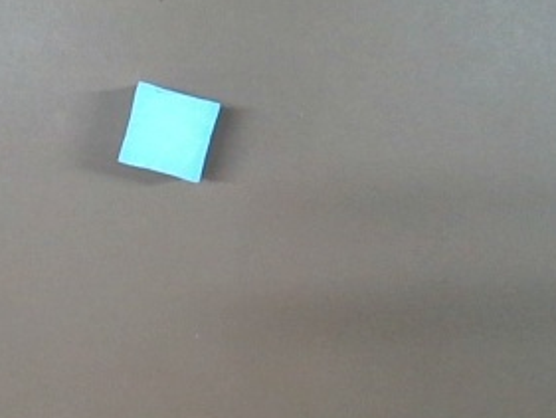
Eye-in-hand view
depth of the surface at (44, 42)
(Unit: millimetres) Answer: ~581 millimetres
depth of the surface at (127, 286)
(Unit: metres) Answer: ~0.613 metres
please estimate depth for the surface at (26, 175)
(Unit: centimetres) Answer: ~59.1 centimetres
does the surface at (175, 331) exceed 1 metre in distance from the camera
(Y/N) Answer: N
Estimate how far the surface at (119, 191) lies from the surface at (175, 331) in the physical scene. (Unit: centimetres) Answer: ~12.4 centimetres
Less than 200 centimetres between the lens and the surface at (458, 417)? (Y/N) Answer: Y
